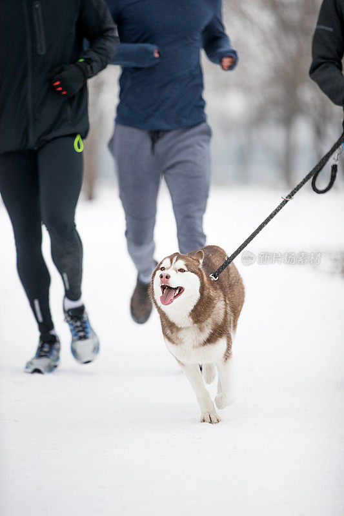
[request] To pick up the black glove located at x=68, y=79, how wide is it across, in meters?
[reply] 0.120 meters
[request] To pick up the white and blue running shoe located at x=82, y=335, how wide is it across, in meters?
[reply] 0.101 meters
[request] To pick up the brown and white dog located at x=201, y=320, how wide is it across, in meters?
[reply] 0.271 meters
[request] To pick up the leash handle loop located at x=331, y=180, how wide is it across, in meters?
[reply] 0.076 meters
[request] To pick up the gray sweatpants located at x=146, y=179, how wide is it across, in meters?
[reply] 0.383 meters
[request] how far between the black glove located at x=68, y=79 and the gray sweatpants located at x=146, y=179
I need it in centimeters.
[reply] 55.5 centimeters
